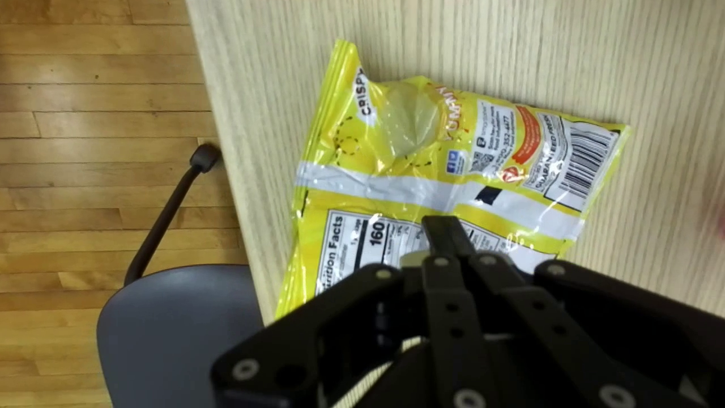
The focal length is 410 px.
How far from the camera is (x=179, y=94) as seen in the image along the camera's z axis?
0.885 meters

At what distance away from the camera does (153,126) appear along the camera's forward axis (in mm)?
912

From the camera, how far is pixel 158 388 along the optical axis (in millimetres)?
630

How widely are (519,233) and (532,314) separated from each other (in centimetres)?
11.3

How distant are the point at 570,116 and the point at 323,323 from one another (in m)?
0.168

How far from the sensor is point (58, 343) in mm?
1150

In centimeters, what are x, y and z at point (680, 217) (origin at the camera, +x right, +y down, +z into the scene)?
(18.4, 1.1, 24.2)

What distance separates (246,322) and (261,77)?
0.472m

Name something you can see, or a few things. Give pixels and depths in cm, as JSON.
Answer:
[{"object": "snack bag", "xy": [442, 184], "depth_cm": 19.4}, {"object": "dark chair", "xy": [181, 334], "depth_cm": 59.1}, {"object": "plank floor", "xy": [97, 153], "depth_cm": 93.1}]

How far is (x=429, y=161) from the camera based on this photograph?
19.1cm

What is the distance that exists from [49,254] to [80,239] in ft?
0.306

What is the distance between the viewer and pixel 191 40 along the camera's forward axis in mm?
842

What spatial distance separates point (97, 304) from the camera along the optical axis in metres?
1.102

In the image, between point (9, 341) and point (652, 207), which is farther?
point (9, 341)

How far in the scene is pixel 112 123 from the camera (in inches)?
35.62

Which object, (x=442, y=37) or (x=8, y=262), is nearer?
(x=442, y=37)

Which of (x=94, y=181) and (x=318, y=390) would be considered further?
(x=94, y=181)

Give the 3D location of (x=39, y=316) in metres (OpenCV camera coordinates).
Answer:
(-0.875, 0.314, 1.107)
